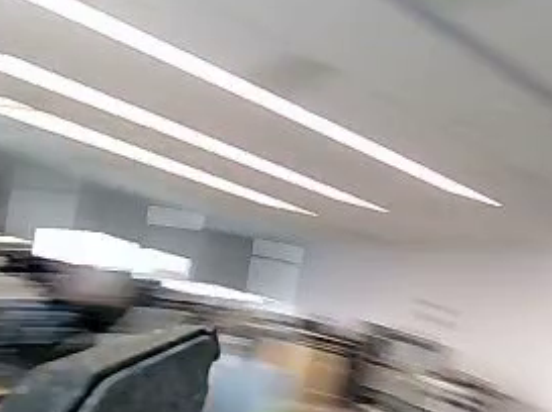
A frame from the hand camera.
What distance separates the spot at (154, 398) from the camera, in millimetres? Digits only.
80
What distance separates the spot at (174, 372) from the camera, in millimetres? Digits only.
87
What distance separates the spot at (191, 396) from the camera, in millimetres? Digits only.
93
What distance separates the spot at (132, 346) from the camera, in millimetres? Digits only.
82
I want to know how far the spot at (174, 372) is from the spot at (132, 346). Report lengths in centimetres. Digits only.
0.8
